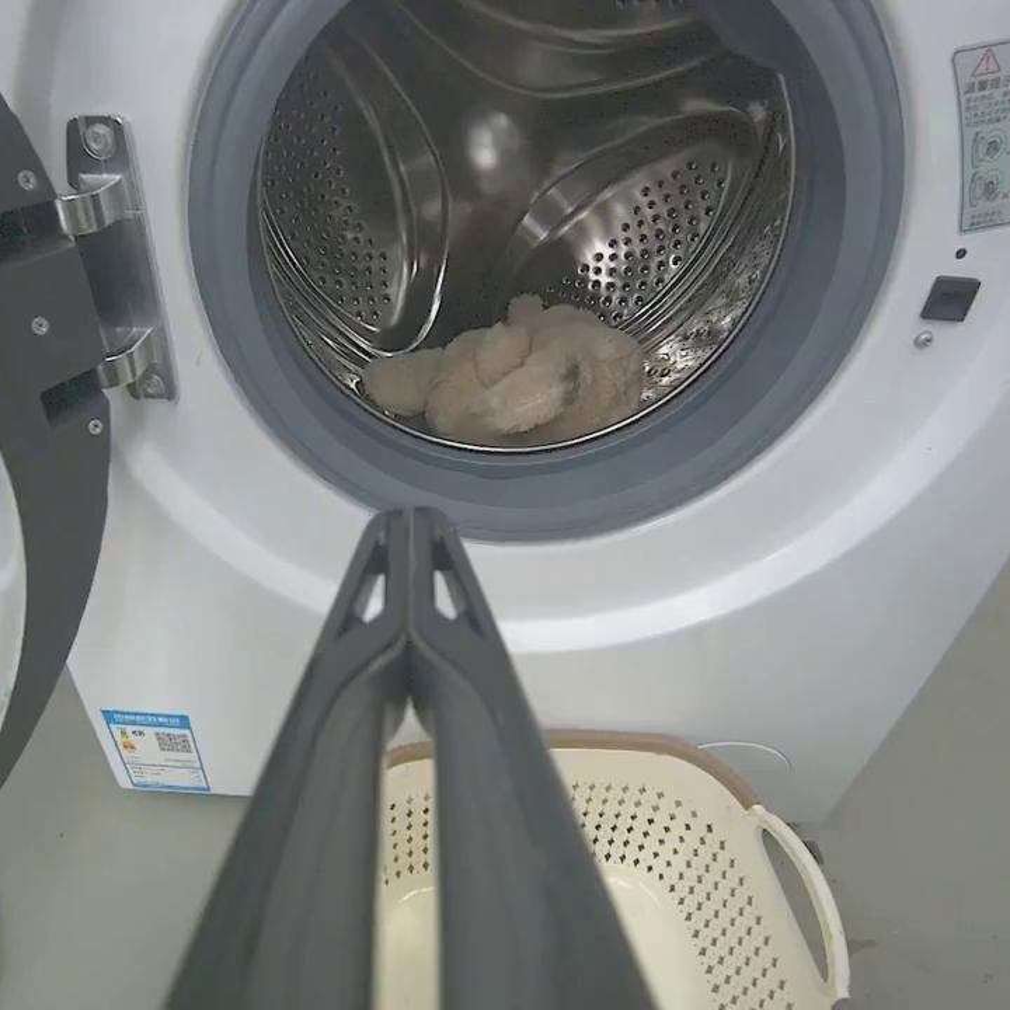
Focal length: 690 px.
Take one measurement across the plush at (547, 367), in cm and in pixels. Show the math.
Actual size ≈ 18.1 cm
Endpoints: (427, 421), (625, 334)
Size in pixels = √((625 - 427)² + (421 - 334)²) = 216 px
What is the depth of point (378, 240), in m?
0.691
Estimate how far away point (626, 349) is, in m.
0.551
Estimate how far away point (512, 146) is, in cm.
63.1
